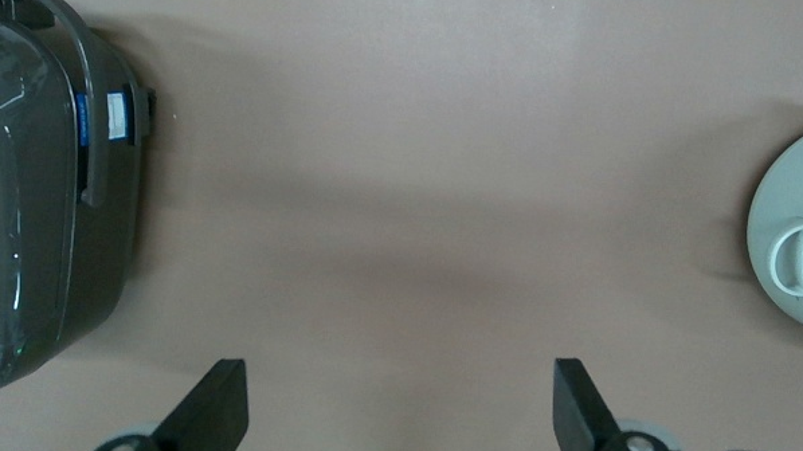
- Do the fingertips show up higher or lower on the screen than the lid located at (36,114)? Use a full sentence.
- In the shot, the fingertips appear lower than the lid located at (36,114).
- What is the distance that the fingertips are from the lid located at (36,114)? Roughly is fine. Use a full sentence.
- The lid located at (36,114) is located 17 inches from the end effector's fingertips.
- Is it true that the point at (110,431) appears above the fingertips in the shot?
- No.
